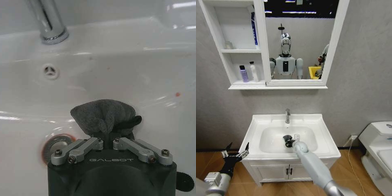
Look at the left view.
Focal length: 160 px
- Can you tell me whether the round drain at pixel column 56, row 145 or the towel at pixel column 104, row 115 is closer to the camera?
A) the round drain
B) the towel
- B
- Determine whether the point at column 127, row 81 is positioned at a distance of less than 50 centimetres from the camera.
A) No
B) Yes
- B
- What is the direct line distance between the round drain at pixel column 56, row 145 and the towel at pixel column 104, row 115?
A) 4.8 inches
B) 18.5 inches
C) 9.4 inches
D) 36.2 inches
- A
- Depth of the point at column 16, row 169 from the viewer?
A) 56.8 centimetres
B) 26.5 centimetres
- B
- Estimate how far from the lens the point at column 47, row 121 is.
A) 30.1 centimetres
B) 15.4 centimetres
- A
